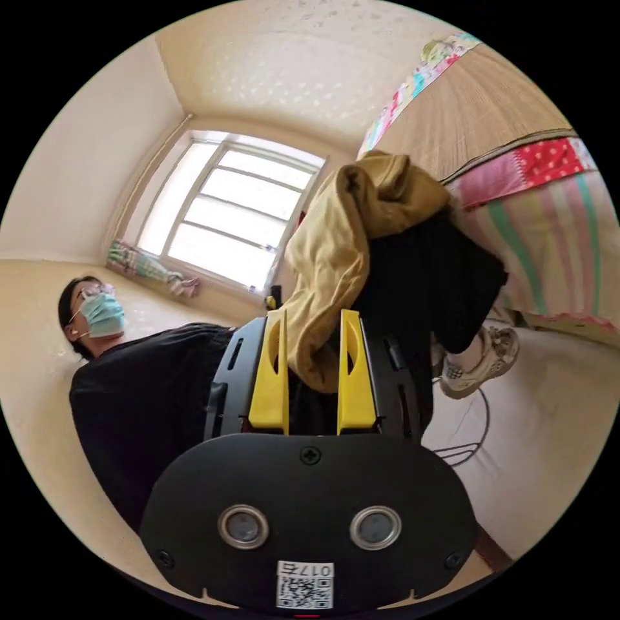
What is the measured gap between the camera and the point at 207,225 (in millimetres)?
1897

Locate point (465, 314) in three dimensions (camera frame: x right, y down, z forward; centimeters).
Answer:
(28.0, -0.2, 25.3)

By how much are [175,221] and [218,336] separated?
2.494 metres

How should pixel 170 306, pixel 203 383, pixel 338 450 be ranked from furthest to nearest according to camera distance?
pixel 170 306 → pixel 203 383 → pixel 338 450

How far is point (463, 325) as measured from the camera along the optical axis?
26.3cm

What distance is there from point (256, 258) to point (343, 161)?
1.599m

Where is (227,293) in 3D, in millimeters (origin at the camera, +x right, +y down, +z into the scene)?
(-892, -243, 1806)

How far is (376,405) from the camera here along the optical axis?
6.4 centimetres

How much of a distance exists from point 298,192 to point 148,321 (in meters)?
2.095

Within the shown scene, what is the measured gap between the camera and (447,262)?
23.7 centimetres

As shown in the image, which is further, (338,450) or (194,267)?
(194,267)

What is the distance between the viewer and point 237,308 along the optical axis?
6.038ft

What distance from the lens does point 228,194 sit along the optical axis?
1.872 meters

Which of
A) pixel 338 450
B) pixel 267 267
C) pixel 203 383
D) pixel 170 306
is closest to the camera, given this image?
pixel 338 450

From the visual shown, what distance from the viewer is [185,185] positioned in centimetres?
174.8

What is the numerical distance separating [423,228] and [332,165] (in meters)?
2.201

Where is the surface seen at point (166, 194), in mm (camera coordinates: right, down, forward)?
(-2053, -1744, 1729)

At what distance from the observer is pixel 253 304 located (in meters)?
1.857

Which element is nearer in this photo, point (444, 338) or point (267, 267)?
point (444, 338)

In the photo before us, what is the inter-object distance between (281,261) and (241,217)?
0.826 meters

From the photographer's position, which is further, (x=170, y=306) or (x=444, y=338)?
(x=170, y=306)

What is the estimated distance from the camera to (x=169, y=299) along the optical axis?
1609 millimetres

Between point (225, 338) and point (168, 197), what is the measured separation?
9.327ft
